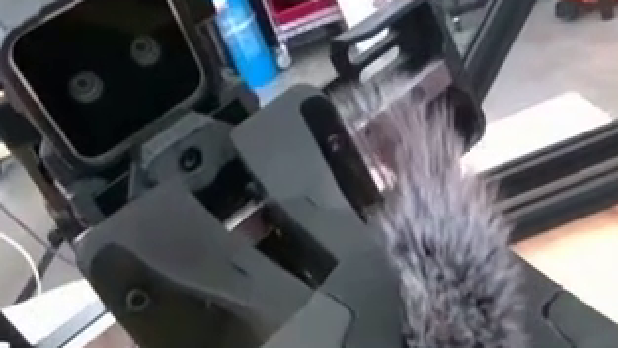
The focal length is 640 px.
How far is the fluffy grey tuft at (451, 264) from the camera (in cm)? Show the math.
True span ≈ 1.5 cm
Opposite edges: (397, 273), (512, 255)
Span in pixels = √((512 − 397)² + (273 − 255)²) = 116 px
Distance from the camera = focal length × true span / span in pixels = 640 × 1.5 / 116 = 8.3 cm
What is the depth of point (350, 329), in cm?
6.7
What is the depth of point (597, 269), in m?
0.38
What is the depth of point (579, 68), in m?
2.71
